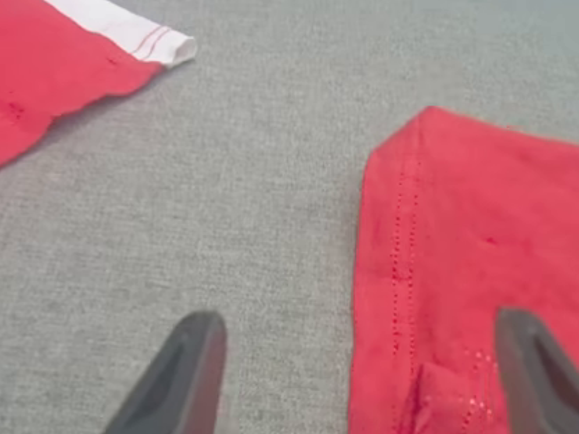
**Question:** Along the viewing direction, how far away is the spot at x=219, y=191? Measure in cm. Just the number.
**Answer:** 23.4

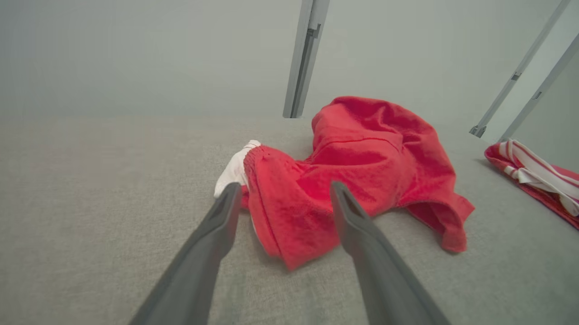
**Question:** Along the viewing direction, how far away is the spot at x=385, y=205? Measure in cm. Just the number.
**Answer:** 18.4

